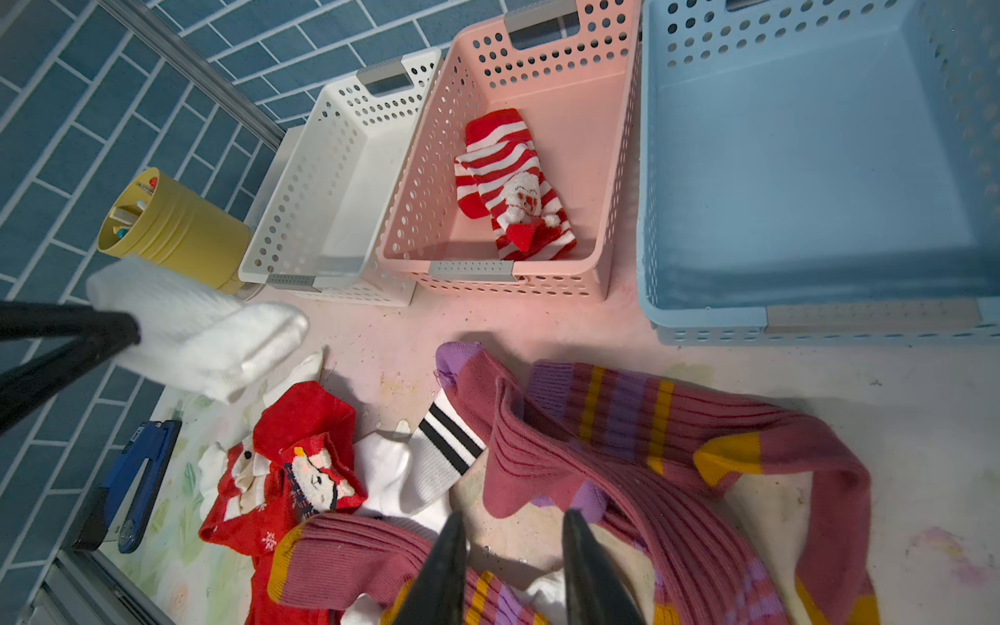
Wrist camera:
Question: In the eye-in-hand camera, how far vertically is the blue basket located at x=821, y=174 from the gripper's approach line?
Answer: 0.062 metres up.

Question: Tool tip moves 0.1 metres along its heading. Still short of the blue basket located at x=821, y=174 afterwards?
Answer: Yes.

Question: gripper has to go left to reach the blue basket located at x=821, y=174?
Answer: No.

